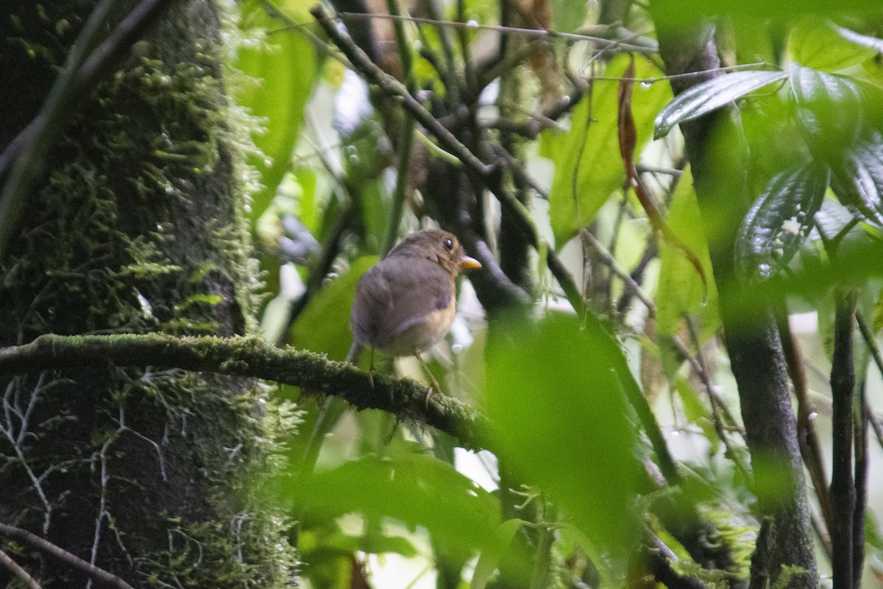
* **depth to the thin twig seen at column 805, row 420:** 77.0 cm.
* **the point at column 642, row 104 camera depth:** 90.9 cm.
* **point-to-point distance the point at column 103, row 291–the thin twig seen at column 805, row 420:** 45.4 cm.
